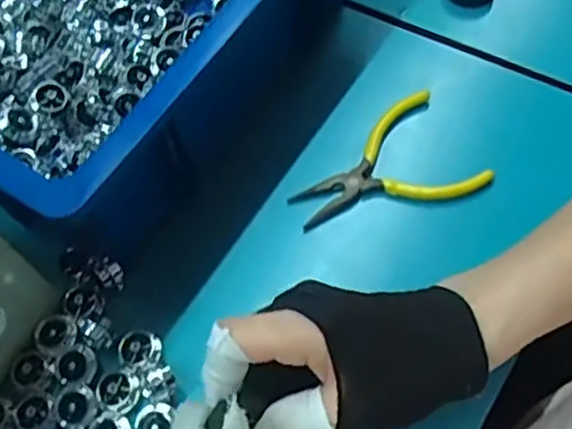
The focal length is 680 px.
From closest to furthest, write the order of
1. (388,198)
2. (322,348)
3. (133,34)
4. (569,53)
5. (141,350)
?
(322,348) < (141,350) < (388,198) < (133,34) < (569,53)

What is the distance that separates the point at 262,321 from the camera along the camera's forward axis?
0.306 m

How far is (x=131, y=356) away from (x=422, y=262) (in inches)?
7.29

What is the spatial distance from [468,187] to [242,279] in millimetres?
154

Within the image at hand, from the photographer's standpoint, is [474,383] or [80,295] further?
[80,295]

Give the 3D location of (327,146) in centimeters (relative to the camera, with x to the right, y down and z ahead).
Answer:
(2.8, -4.7, 47.1)

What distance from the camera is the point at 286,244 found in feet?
1.429

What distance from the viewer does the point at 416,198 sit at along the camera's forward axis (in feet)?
1.442

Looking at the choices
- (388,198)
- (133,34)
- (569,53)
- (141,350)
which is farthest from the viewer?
(569,53)

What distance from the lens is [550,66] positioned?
585 millimetres

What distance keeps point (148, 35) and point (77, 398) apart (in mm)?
261

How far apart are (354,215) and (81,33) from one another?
0.230 metres

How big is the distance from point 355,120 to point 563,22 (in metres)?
0.217

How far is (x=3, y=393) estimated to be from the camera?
388 mm

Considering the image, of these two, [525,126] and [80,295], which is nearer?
[80,295]

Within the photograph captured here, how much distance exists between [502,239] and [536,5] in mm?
236

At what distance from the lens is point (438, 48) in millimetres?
497

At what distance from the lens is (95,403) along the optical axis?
0.383 m

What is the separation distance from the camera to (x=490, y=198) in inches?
17.55

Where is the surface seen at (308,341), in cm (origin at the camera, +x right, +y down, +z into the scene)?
(1.0, 5.6, 30.0)

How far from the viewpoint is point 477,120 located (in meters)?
0.470

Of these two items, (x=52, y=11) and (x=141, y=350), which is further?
(x=52, y=11)

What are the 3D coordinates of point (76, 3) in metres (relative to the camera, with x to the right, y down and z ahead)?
(-0.155, -0.156, 0.503)
